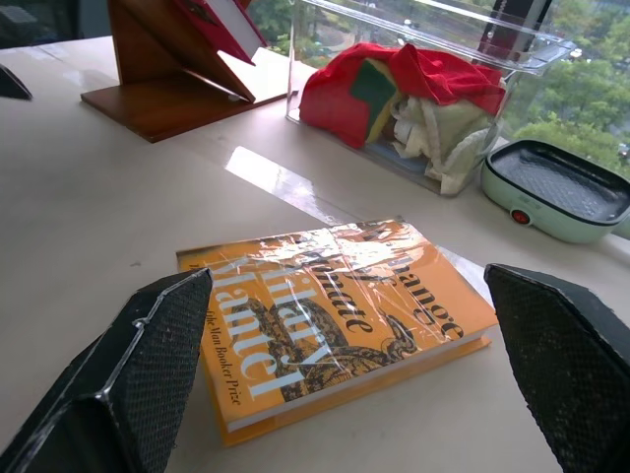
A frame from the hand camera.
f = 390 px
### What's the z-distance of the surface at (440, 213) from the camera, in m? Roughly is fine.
0.46 metres from the camera.

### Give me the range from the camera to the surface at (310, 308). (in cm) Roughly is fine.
30 centimetres, roughly.

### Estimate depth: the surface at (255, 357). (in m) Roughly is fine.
Depth: 0.26 metres.

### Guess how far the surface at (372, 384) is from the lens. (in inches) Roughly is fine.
11 inches, roughly.

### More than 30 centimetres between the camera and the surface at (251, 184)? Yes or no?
yes

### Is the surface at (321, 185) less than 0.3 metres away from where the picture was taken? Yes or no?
no

